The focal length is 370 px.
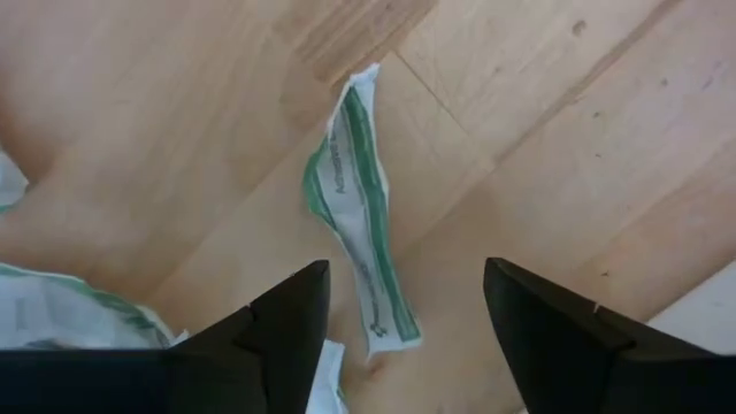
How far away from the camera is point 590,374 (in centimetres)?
6.2

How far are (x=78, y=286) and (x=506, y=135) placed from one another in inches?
5.12

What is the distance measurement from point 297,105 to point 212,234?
4.5 centimetres

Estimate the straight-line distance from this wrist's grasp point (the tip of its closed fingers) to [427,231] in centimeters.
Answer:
1.4

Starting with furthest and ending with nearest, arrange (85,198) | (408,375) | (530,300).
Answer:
(408,375) → (85,198) → (530,300)

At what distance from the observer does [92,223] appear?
0.105m

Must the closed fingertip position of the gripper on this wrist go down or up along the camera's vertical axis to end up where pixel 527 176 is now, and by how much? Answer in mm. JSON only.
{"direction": "up", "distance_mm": 28}

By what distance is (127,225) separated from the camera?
10.6 centimetres

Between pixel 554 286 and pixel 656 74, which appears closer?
pixel 554 286

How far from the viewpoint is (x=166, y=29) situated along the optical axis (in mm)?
94

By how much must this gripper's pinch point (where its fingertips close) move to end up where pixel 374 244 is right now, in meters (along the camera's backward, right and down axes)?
(-0.003, -0.009, -0.008)

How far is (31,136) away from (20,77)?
0.015 m

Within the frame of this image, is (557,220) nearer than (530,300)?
No

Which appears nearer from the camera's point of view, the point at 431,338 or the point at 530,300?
the point at 530,300

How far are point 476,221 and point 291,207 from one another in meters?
0.056

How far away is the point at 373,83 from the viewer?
0.100 metres

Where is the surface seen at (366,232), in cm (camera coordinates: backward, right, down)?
(-11.2, -0.1, 0.7)

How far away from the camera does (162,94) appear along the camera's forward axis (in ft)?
0.321

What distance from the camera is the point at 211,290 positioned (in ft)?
0.371

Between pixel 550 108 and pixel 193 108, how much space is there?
0.099 metres

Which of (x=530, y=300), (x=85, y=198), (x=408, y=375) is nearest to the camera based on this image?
(x=530, y=300)

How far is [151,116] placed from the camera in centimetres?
9.9

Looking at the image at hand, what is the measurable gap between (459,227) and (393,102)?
42 mm

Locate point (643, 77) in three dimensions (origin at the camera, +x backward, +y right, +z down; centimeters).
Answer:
(-10.5, 7.8, -3.7)

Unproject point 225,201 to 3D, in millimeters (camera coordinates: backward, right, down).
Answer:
(-106, -42, -2)

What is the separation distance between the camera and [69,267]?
10.8 centimetres

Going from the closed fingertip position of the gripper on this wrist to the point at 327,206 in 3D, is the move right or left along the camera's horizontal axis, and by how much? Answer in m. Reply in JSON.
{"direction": "left", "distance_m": 0.023}
